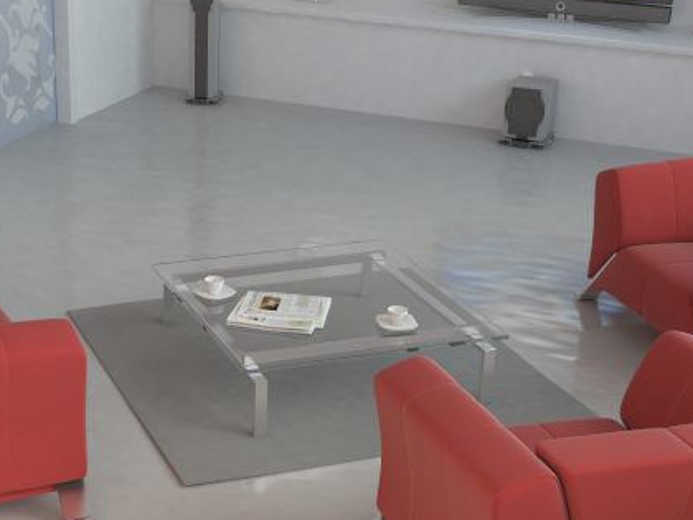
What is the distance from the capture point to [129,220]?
7721 mm

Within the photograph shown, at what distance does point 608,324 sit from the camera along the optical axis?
21.8 ft

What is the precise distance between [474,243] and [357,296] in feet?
5.52

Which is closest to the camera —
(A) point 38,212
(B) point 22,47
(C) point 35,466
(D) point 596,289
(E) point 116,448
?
(C) point 35,466

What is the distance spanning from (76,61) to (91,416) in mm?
4380

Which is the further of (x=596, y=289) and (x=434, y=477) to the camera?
(x=596, y=289)

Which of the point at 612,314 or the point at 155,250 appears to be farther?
the point at 155,250

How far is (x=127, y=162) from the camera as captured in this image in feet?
28.6

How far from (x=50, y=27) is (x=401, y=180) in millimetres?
2497

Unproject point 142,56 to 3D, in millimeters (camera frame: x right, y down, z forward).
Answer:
(-1423, -1410, 10259)

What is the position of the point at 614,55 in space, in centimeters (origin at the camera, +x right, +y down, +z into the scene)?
(162, -124, 928)

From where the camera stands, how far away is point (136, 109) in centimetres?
984

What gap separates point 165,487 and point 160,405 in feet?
2.10

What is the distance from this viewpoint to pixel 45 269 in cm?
699

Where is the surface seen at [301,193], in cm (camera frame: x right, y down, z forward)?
(-26, -37, 826)

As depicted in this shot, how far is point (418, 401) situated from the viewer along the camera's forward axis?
4.28 metres

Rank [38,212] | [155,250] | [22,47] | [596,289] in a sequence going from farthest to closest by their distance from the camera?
1. [22,47]
2. [38,212]
3. [155,250]
4. [596,289]

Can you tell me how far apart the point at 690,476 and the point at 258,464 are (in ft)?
5.89

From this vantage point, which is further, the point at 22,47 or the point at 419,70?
the point at 419,70

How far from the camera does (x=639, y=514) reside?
3.93 m

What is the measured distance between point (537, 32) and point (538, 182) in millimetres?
1216

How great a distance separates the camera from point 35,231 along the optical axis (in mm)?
7488

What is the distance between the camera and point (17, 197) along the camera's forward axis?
801 cm
